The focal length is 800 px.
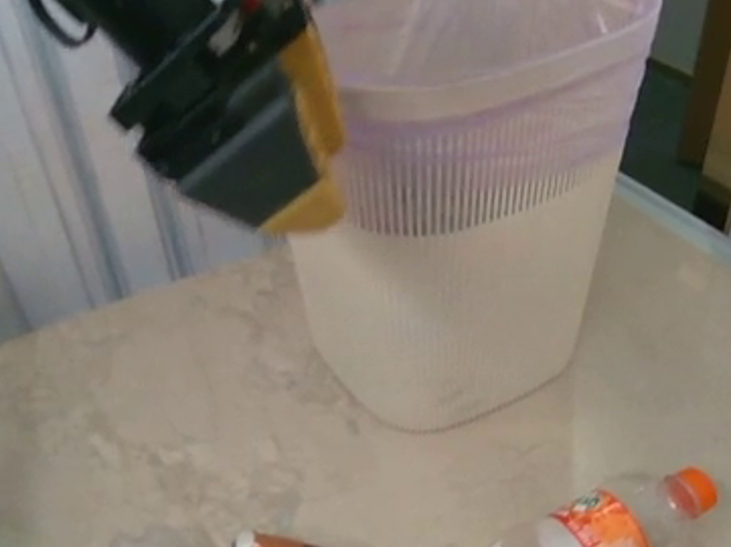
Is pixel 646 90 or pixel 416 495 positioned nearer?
pixel 416 495

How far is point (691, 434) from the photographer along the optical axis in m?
0.622

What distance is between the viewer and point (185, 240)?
0.889 m

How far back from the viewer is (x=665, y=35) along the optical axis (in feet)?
9.111

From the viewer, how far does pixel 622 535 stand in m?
0.489

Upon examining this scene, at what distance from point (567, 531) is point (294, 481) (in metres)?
0.212

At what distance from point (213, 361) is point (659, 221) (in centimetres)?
48.1

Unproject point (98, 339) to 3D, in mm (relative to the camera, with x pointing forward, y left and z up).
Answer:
(755, 260, -64)

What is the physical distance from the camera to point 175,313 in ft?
2.562

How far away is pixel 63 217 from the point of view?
0.803 m

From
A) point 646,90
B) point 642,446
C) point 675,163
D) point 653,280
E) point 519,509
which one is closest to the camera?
point 519,509

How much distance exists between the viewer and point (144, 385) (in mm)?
699

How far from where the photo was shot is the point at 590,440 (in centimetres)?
62.4

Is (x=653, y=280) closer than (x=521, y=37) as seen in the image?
No

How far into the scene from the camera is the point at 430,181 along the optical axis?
0.486m

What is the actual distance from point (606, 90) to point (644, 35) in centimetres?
3.7

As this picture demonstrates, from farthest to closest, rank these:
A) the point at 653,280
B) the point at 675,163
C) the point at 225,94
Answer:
the point at 675,163
the point at 653,280
the point at 225,94

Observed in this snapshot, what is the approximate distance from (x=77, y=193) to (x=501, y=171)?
483mm

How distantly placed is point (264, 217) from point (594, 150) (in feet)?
0.938

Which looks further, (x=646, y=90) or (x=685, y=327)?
(x=646, y=90)

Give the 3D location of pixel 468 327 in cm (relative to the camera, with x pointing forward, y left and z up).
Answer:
(57.0, -7.2, -3.8)

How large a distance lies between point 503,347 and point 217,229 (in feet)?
1.369

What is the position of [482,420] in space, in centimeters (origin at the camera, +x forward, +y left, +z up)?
(64.6, -9.4, -11.9)
